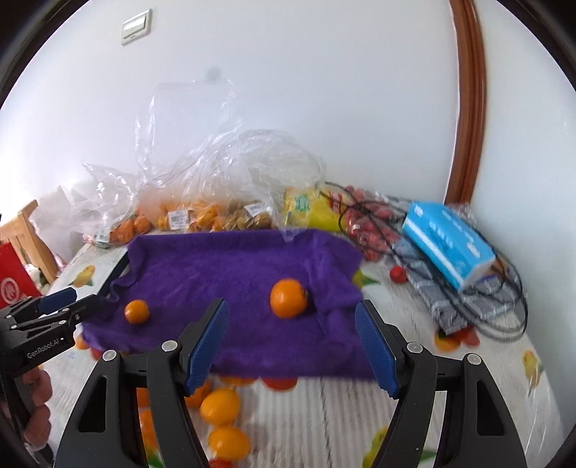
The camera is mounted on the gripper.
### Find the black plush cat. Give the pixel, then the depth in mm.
I can't find the black plush cat in this picture.

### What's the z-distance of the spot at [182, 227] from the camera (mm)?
398 mm

